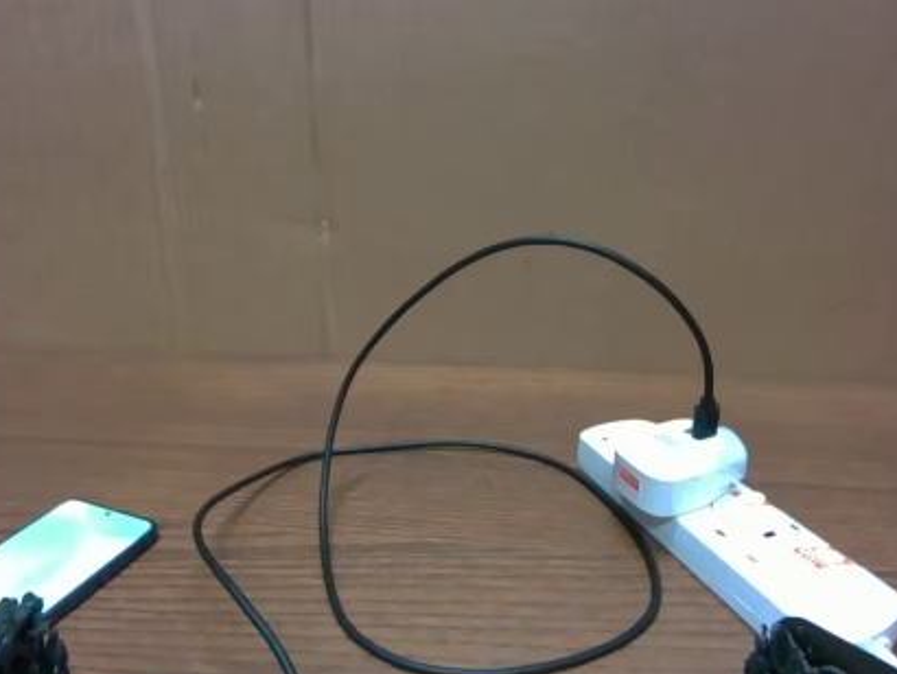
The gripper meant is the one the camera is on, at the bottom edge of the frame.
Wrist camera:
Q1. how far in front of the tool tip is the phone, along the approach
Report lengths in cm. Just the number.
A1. 24.2

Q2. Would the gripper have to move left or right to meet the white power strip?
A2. right

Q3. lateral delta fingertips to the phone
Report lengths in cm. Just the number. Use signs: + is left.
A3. +20.0

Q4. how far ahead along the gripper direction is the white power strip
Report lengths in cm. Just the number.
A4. 21.9

